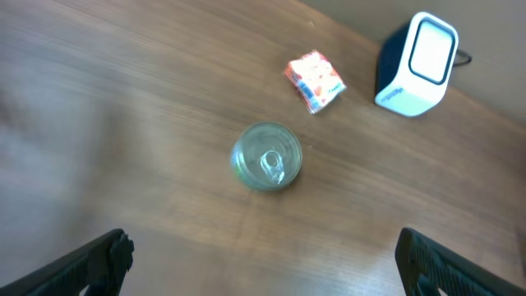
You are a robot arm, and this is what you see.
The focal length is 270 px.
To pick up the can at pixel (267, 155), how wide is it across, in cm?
I'd say 7.5 cm.

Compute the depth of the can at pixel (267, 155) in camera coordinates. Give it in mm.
Its depth is about 294 mm.

